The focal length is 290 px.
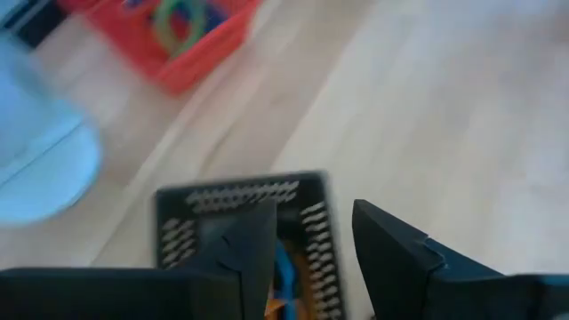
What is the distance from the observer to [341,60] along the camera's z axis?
0.278 m

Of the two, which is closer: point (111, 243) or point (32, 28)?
point (111, 243)

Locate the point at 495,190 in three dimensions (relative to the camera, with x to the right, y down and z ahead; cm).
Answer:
(18.8, 2.5, 25.6)

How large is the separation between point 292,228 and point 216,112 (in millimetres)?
120

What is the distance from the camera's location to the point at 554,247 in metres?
0.247

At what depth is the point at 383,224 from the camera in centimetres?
8.3

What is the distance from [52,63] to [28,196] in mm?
121

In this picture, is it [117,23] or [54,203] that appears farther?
[117,23]

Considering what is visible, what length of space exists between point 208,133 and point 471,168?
23.9cm

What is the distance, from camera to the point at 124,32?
261mm

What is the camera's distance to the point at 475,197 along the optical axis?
0.253 metres

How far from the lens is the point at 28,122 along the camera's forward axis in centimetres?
18.2

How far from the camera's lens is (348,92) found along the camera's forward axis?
0.885ft

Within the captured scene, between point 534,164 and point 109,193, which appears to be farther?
point 534,164

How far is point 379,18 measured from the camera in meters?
0.295

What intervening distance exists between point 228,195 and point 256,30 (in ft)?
0.561

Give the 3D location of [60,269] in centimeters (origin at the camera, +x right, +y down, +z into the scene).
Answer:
(-2.9, 1.3, 3.6)
